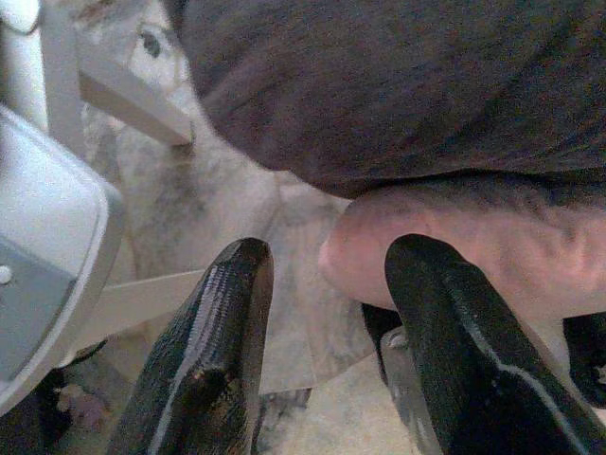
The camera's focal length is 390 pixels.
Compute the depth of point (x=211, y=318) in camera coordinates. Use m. The z-distance from the camera to point (x=211, y=318) is 0.062 meters.
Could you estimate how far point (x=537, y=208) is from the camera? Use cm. Point (x=537, y=208) sits 33.6 centimeters from the camera.
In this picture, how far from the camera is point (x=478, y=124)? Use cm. From the lens, point (x=478, y=124) is about 11.0 centimeters away.
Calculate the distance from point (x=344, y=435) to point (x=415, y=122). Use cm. In the real scene, point (x=344, y=435) and point (x=415, y=122) are separated by 66.4 centimeters, point to point.
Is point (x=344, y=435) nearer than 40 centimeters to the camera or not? No.
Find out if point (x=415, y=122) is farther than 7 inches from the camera No.
